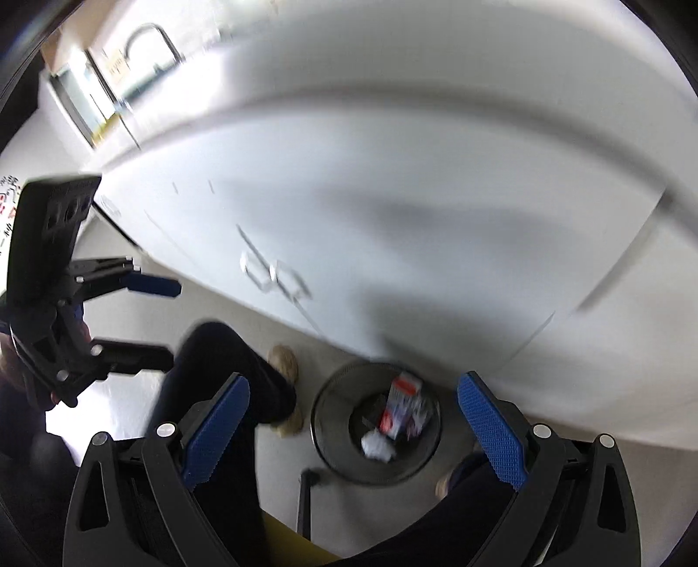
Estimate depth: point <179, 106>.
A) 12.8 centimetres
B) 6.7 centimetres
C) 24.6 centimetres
A)
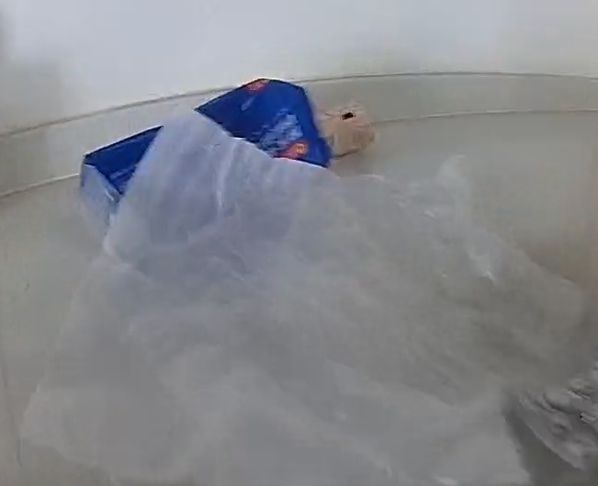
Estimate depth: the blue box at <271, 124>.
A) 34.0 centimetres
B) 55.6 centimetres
A)
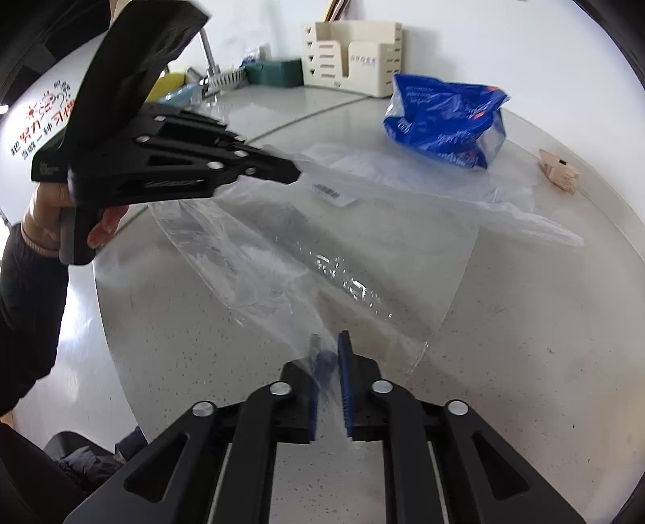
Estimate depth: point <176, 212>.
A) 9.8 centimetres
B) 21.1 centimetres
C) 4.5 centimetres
B)
